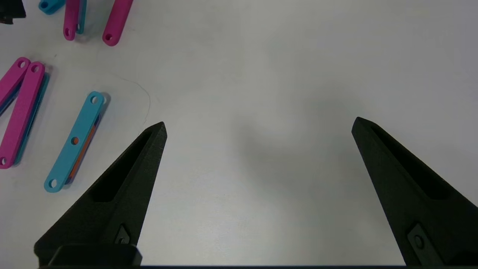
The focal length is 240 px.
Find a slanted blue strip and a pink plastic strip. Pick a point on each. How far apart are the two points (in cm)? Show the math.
Slanted blue strip: pixel (57, 178), depth ≈ 25.8 cm
Pink plastic strip: pixel (35, 69), depth ≈ 29.4 cm
Gap in the image plane ≈ 13.8 cm
Depth gap = 29.4 − 25.8 = 3.6 cm
Straight-line distance = √(gap in the image plane² + depth gap²) = √(13.8² + 3.6²) = 14.3 cm
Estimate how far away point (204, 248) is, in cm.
24.2
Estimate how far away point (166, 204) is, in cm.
25.5
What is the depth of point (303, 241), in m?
0.234
